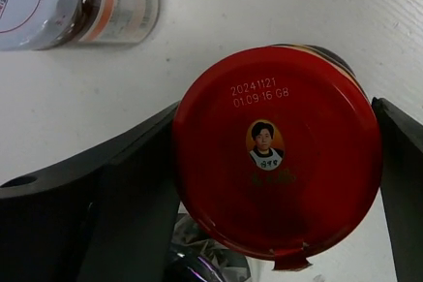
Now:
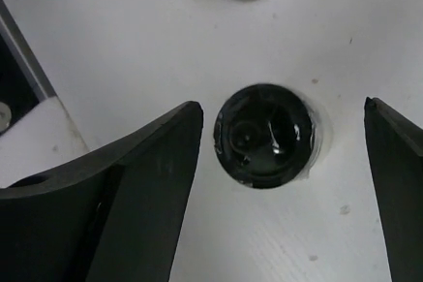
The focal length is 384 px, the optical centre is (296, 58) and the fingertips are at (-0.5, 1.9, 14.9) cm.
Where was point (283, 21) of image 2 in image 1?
[182, 66]
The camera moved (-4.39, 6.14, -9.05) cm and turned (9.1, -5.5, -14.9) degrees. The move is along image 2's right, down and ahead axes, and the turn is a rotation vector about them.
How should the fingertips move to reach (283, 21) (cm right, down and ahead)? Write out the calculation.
Same point in image 1: (182, 66)
Lens distortion: small
Without the rotation = (182, 66) rotated by (-9.1, 5.5, 14.9) degrees = (214, 101)
Parallax in y = 101 - 21 = 80 px
Pixels from centre = 101 - 58 = 43 px
Depth = (focal length * move down - pixels from centre * move ahead) / parallax = (384 * 6.14 - 43 * (-9.05)) / 80 = (2357.76 - (-389.15)) / 80 = 2746.91 / 80 = 34.3 cm
Right of the camera = (x - centre x) * depth / focal length = (283 - 296) * 34.3 / 384 = -1.2 cm
Down from the camera = (y - centre y) * depth / focal length = (21 - 58) * 34.3 / 384 = -3.3 cm
Offset = (right, down, depth) - fingertips = (-1.2, -3.3, 34.3) - (-0.5, 1.9, 14.9) = (-0.7, -5.2, 19.4) cm
Between the fingers? no
